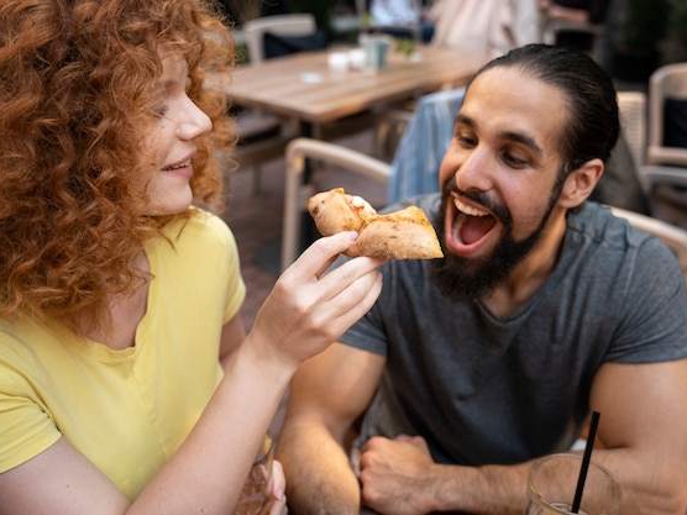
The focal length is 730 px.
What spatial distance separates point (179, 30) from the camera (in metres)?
1.36

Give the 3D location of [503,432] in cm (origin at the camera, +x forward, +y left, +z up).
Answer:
(186, -41, -45)

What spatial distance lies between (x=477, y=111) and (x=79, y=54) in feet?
3.05

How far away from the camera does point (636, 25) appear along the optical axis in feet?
32.0

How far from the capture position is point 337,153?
3682mm

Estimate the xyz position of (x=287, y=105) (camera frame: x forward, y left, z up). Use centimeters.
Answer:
(430, 33, 90)

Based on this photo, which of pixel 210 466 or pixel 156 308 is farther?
pixel 156 308

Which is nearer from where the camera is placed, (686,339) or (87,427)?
(87,427)

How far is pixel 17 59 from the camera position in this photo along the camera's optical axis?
115 cm

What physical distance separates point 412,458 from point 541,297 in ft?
1.65

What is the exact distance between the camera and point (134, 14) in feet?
4.13

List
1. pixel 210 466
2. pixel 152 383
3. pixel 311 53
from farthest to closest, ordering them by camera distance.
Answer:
pixel 311 53, pixel 152 383, pixel 210 466

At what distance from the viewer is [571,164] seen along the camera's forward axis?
1.79 metres

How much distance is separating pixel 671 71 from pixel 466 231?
3447 millimetres

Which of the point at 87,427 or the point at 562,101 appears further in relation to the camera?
the point at 562,101

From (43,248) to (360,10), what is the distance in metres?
10.5

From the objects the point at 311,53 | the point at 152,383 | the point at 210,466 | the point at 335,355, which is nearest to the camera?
the point at 210,466

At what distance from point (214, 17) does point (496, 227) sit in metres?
0.82

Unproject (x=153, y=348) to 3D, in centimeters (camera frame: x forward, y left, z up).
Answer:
(153, 40, -19)

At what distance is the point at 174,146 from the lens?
1.36 meters

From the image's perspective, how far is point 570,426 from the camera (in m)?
1.92

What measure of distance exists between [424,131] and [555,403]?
6.43ft

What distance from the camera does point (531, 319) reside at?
1782mm
